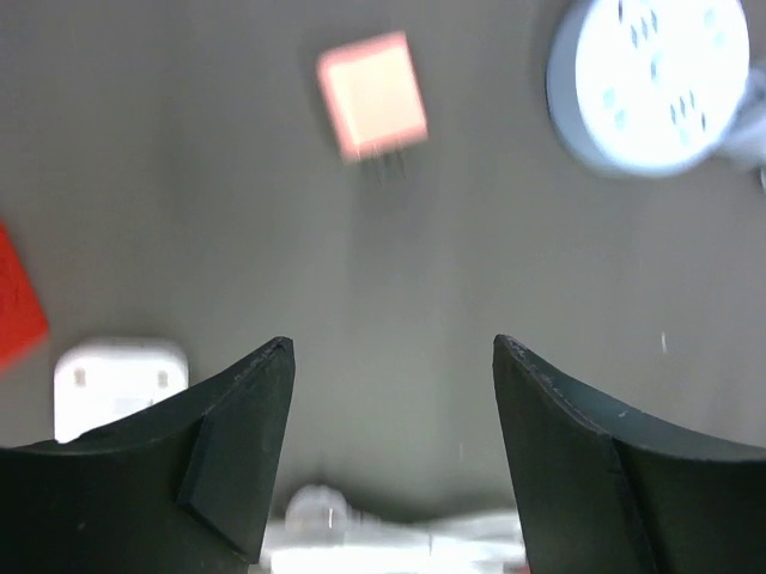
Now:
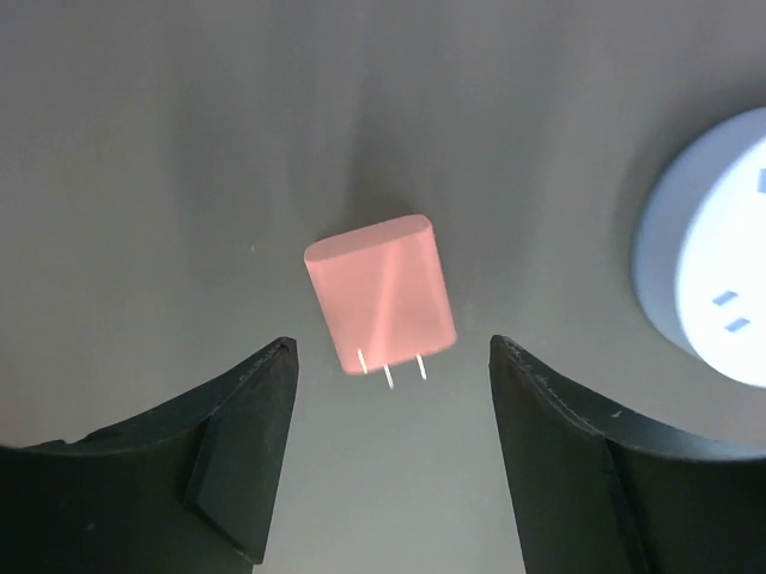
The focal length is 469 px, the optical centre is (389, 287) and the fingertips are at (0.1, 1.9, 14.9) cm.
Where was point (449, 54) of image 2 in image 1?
out of view
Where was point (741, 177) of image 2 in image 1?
[605, 8]
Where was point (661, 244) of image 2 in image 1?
[563, 65]
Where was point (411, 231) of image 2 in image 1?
[392, 44]
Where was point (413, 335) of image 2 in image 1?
[394, 118]
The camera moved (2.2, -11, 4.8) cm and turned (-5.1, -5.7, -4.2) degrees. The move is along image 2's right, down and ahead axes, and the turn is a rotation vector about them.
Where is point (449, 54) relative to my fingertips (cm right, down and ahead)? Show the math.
In image 1: out of view, so can't triangulate
Estimated depth ≈ 15.2 cm
Right of the camera = (x − centre x) × depth ÷ focal length = (449 − 389) × 15.2 ÷ 469 = 1.9 cm
Down from the camera = (y − centre y) × depth ÷ focal length = (54 − 287) × 15.2 ÷ 469 = -7.6 cm
From the fingertips = (right, down, depth) − fingertips = (1.9, -7.6, 15.2) − (0.1, 1.9, 14.9) = (1.8, -9.5, 0.3) cm
Between the fingers? no
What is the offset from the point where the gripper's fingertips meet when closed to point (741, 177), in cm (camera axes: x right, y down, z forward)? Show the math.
In image 1: (605, 8)
Lens distortion: small
Corrected for the turn = (605, 8) rotated by (5.1, 5.7, 4.2) degrees = (705, -50)
Disparity in y = -50 − 177 = -227 px
Pixels from centre = -50 − 287 = -337 px
Depth = (focal length × move down − pixels from centre × move ahead) ÷ disparity = (469 × (-11) − (-337) × 4.8) ÷ (-227) = (-5159 − (-1617.6)) ÷ (-227) = -3541.4 ÷ (-227) = 15.6 cm
Right of the camera ≈ 11.9 cm
Down from the camera ≈ -3.7 cm
From the fingertips = (right, down, depth) − fingertips = (11.9, -3.7, 15.6) − (0.1, 1.9, 14.9) = (11.8, -5.6, 0.7) cm
Between the fingers? no
